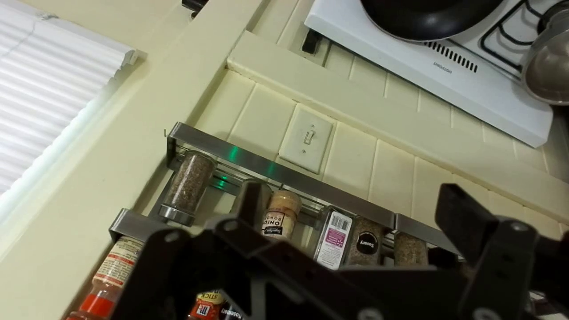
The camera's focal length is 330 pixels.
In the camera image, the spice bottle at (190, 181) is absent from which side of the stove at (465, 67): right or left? right
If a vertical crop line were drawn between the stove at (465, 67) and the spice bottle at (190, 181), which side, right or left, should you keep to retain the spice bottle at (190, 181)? left
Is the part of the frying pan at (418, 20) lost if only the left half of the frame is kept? yes
